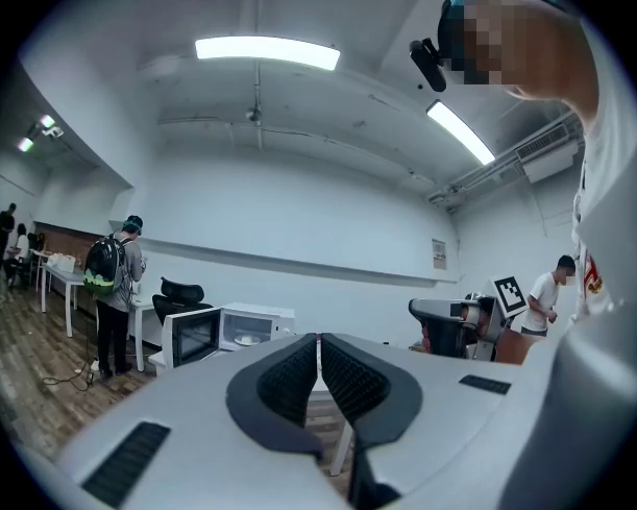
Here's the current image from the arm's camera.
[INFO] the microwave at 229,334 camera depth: 0.86m
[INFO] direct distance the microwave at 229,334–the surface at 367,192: 2.51m
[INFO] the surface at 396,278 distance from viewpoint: 2.32m
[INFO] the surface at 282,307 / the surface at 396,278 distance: 1.77m
